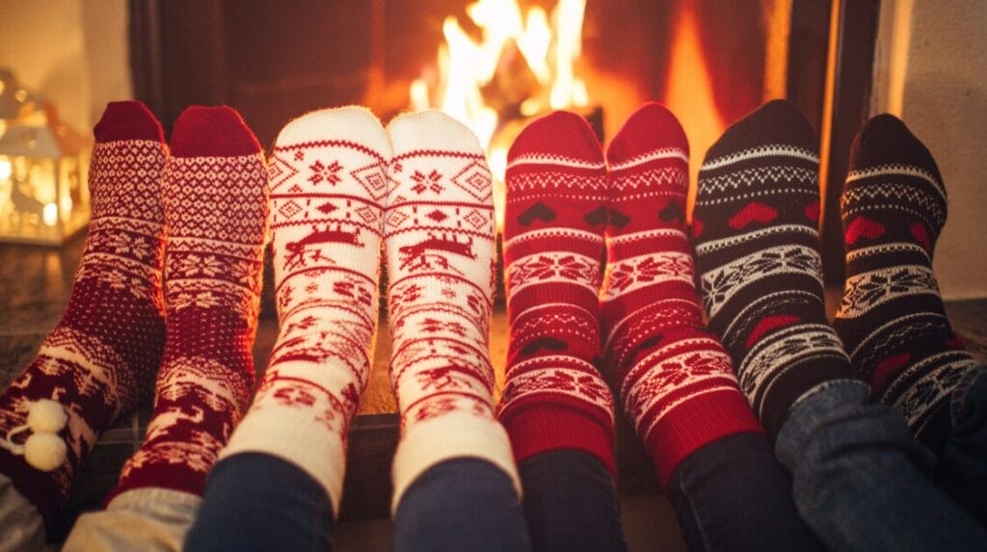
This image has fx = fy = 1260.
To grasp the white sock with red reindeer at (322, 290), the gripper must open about 82 millimeters.
